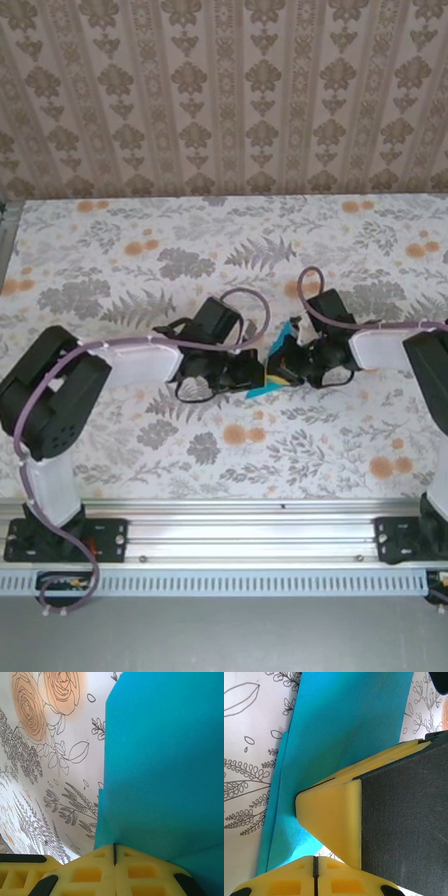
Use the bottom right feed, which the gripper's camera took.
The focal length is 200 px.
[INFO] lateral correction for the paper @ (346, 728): Right
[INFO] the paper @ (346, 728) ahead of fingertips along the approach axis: 4.6 cm
